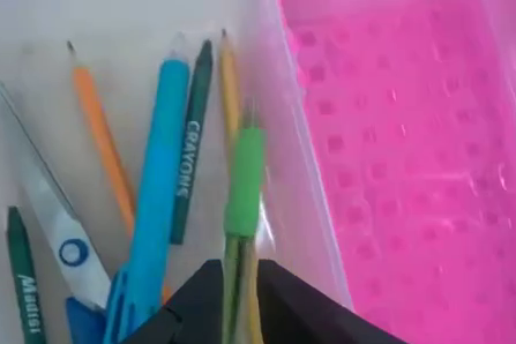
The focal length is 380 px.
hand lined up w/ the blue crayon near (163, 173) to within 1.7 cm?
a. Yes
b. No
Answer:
b
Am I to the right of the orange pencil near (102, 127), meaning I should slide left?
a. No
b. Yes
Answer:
b
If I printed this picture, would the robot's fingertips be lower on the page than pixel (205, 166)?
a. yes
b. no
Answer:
a
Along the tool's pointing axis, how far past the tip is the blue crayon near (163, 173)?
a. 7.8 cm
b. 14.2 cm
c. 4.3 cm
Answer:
c
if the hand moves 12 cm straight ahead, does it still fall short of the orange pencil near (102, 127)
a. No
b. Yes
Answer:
a
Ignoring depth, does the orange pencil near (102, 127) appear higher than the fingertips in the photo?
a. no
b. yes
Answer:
b
